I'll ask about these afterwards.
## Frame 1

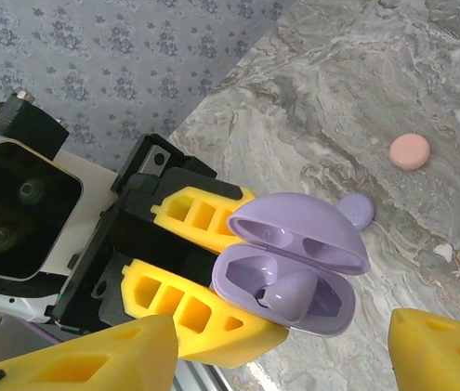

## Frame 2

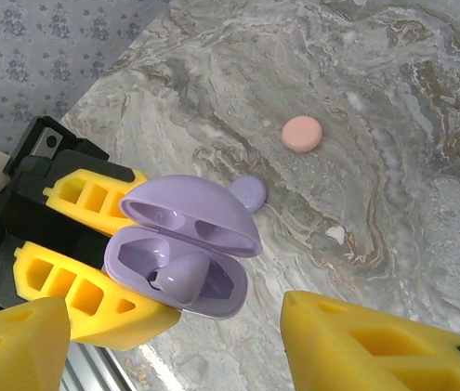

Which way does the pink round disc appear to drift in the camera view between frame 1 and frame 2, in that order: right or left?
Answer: left
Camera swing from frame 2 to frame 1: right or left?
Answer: left
